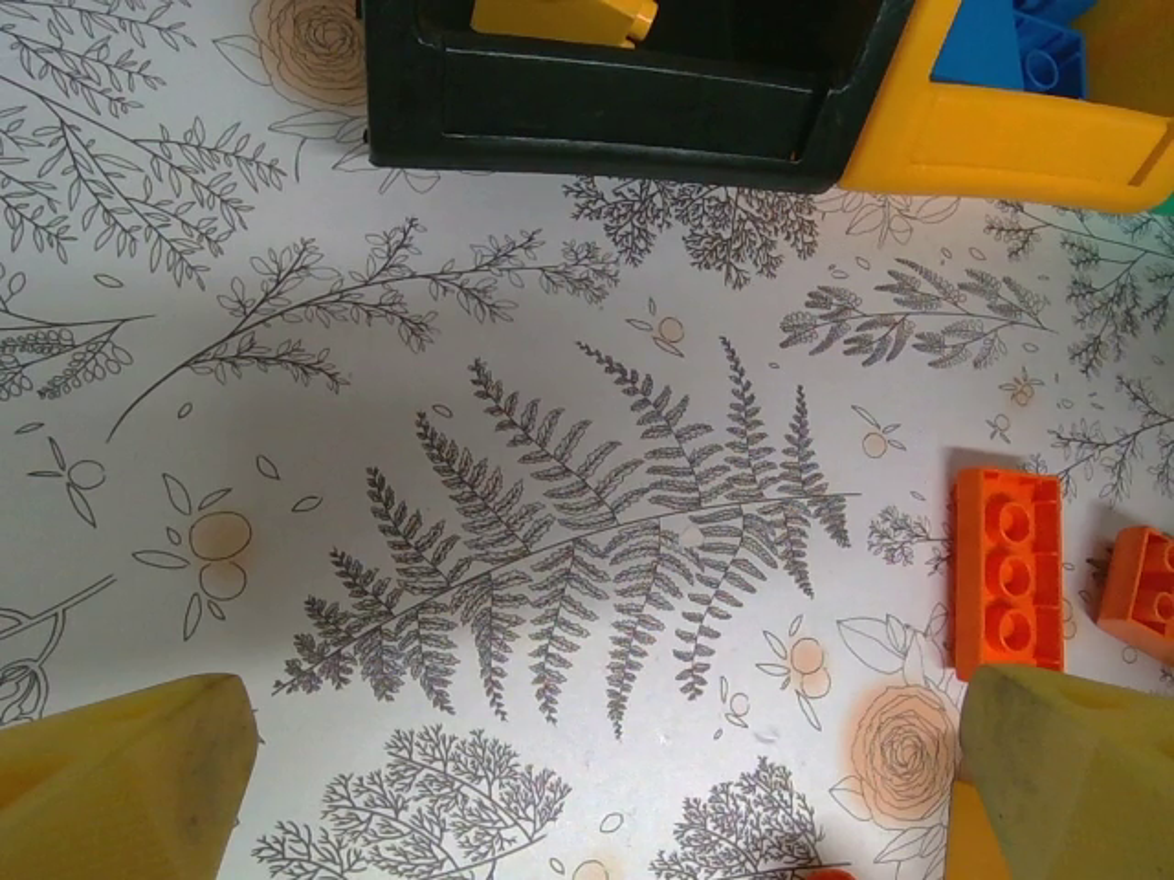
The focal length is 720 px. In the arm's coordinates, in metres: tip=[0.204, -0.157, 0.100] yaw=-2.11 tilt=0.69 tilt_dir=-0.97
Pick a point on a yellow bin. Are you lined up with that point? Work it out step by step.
Yellow bin: at (1097, 154)
Going straight down, the gripper lands at: (488, 637)
Offset right in the image ≈ 0.170 m
Offset up in the image ≈ 0.134 m
Image right, in the arm's axes = (cos(yaw), sin(yaw)) = (cos(-2.11), sin(-2.11)) = (-0.513, -0.858)
Image up, in the arm's axes = (-sin(yaw), cos(yaw)) = (0.858, -0.513)
Move = offset right × image right + offset up × image up = 0.170 × (-0.513, -0.858) + 0.134 × (0.858, -0.513) = (0.028, -0.215) m
New position = tip + move = (0.204, -0.157) + (0.028, -0.215) = (0.232, -0.372) m
Distance to move = √(0.028² + (-0.215)²) = 0.217 m
Lined up (within 0.02 m)? 0.217 ≥ 0.02, so no
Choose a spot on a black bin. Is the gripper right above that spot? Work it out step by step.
Black bin: at (743, 92)
Going straight down, the gripper lands at: (488, 637)
Offset right in the image ≈ 0.050 m
Offset up in the image ≈ 0.128 m
Image right, in the arm's axes = (cos(yaw), sin(yaw)) = (cos(-2.11), sin(-2.11)) = (-0.513, -0.858)
Image up, in the arm's axes = (-sin(yaw), cos(yaw)) = (0.858, -0.513)
Move = offset right × image right + offset up × image up = 0.050 × (-0.513, -0.858) + 0.128 × (0.858, -0.513) = (0.084, -0.109) m
New position = tip + move = (0.204, -0.157) + (0.084, -0.109) = (0.288, -0.266) m
Distance to move = √(0.084² + (-0.109)²) = 0.138 m
Lined up (within 0.02 m)? 0.138 ≥ 0.02, so no
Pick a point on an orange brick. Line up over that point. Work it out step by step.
Orange brick: at (1009, 536)
Going straight down, the gripper lands at: (488, 637)
Offset right in the image ≈ 0.160 m
Offset up in the image ≈ 0.025 m
Image right, in the arm's axes = (cos(yaw), sin(yaw)) = (cos(-2.11), sin(-2.11)) = (-0.513, -0.858)
Image up, in the arm's axes = (-sin(yaw), cos(yaw)) = (0.858, -0.513)
Move = offset right × image right + offset up × image up = 0.160 × (-0.513, -0.858) + 0.025 × (0.858, -0.513) = (-0.061, -0.150) m
New position = tip + move = (0.204, -0.157) + (-0.061, -0.150) = (0.143, -0.307) m
Distance to move = √((-0.061)² + (-0.150)²) = 0.162 m
Lined up already (within 0.02 m)? 0.162 ≥ 0.02, so no
